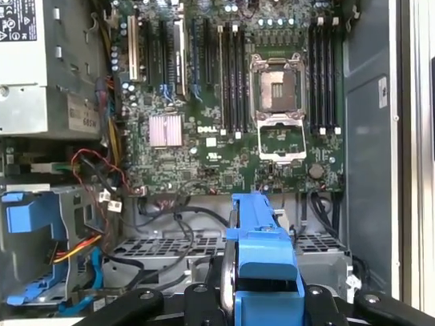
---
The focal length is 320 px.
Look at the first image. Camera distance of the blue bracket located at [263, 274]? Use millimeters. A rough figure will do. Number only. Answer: 101
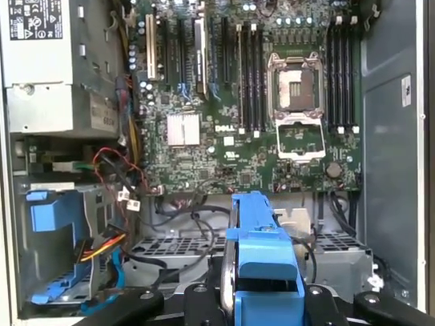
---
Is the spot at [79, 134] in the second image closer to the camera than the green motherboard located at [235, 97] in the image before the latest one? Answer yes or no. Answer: Yes.
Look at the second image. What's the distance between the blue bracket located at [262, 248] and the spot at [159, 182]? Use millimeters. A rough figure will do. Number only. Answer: 359
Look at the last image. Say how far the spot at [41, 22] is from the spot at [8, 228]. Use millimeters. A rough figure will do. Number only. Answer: 200
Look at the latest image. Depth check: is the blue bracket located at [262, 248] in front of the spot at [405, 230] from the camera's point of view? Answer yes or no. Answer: Yes.
